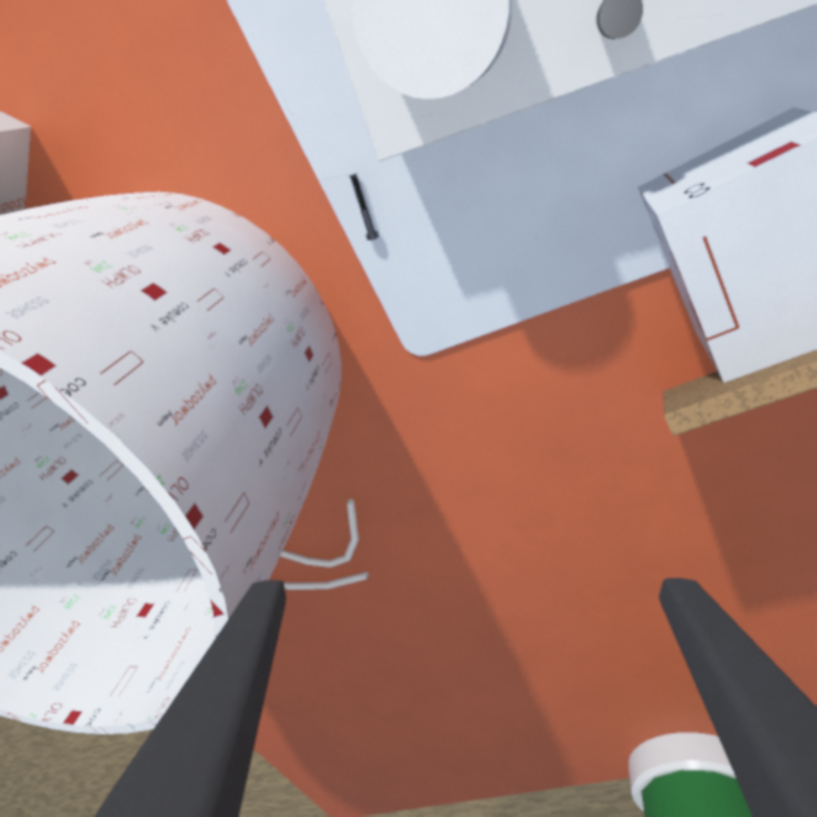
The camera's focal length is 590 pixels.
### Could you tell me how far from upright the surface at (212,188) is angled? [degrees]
90 deg

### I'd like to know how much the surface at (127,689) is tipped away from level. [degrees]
90 deg

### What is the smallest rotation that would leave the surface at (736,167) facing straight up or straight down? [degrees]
90 deg

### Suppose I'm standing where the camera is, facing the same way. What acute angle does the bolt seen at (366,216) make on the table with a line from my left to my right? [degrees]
73 deg

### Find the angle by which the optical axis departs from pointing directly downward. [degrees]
33 deg

